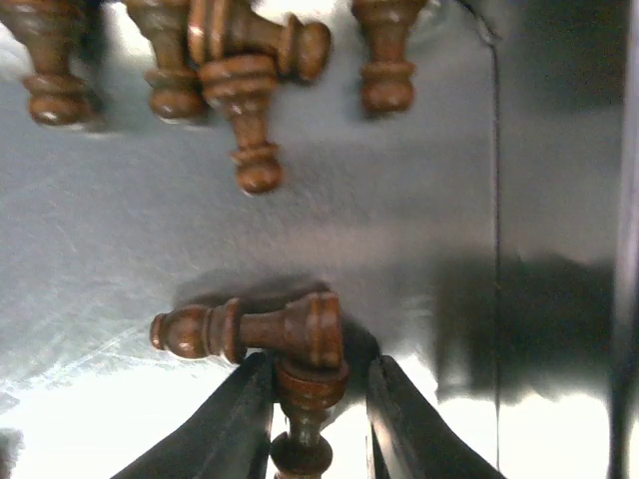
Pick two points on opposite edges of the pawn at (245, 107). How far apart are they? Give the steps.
Physical span ~ 2.7 cm
Endpoints: (233, 57), (267, 192)
Span in the image = sqrt((267 - 233)**2 + (192 - 57)**2) = 139 px
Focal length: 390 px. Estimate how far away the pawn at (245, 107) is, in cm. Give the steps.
Distance = focal length * physical span / span in the image = 390 * 2.7 / 139 = 7.6 cm
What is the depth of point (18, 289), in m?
0.096
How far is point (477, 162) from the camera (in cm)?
9.1
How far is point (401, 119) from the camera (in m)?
0.090
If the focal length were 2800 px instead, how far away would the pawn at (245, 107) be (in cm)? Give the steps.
Distance = focal length * physical span / span in the image = 2800 * 2.7 / 139 = 54.4 cm
